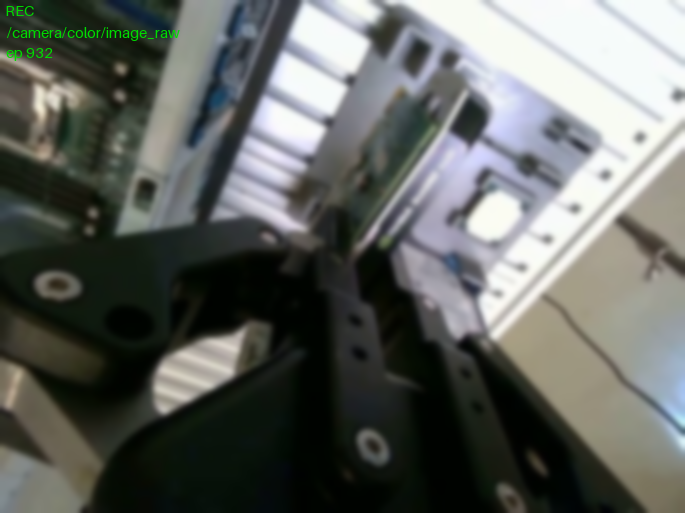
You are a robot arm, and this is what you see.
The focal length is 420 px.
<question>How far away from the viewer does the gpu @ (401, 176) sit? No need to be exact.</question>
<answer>Roughly 5 inches.</answer>
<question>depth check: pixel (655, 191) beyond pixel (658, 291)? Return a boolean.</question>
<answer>false</answer>
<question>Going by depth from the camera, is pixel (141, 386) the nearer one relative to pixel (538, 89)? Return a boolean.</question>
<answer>true</answer>
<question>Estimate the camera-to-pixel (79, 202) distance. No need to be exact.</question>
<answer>It's 15 inches away.</answer>
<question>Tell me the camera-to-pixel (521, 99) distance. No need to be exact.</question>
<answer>About 14 inches.</answer>
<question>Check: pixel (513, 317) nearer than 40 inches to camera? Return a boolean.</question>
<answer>true</answer>
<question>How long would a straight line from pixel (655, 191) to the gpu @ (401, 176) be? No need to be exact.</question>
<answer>Around 61 inches, point to point.</answer>
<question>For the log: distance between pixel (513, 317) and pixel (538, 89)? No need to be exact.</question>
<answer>Approximately 10 inches.</answer>
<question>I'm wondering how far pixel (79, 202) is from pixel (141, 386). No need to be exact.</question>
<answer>Roughly 15 inches.</answer>
